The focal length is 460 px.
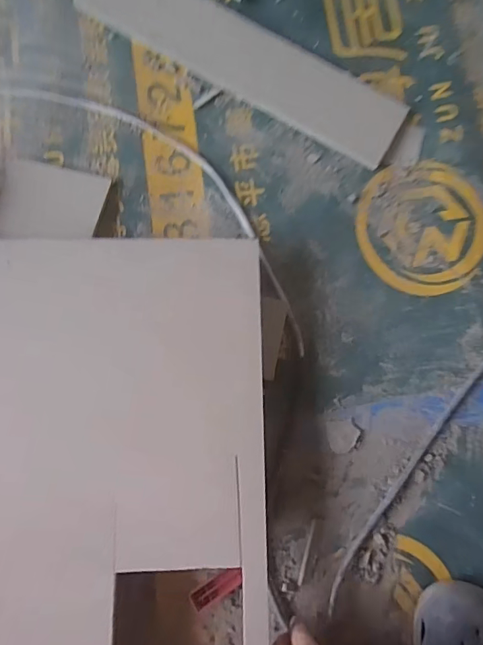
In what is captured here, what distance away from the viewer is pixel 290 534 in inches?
19.94

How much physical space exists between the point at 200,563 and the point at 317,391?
208 mm

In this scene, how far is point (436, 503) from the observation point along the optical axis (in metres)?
0.511

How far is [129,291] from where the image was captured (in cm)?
52.5

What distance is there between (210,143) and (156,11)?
0.193 metres

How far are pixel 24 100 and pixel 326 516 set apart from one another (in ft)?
1.959

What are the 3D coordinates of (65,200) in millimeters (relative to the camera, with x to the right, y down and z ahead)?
(-206, -143, 543)

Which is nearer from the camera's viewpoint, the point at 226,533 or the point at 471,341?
the point at 226,533

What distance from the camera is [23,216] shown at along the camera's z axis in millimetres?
529

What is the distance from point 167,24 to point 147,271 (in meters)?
0.328

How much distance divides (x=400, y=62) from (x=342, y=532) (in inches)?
22.51

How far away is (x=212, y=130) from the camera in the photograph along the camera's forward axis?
564mm

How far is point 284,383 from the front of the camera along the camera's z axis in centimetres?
51.8

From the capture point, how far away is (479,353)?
1.721 ft

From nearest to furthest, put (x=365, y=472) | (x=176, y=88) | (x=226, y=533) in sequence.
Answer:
(x=226, y=533) → (x=365, y=472) → (x=176, y=88)

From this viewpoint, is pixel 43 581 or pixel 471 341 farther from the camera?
pixel 471 341

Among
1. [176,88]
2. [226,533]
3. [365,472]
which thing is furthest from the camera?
[176,88]

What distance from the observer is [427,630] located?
46.7 cm

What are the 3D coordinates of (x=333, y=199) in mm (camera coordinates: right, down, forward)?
(113, -150, 552)

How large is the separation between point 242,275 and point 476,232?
0.948 ft

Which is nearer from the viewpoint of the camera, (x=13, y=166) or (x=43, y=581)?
(x=43, y=581)

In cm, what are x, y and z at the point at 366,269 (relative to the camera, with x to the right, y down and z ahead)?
(15.0, -6.4, 54.6)

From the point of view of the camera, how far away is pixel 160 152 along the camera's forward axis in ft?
1.827
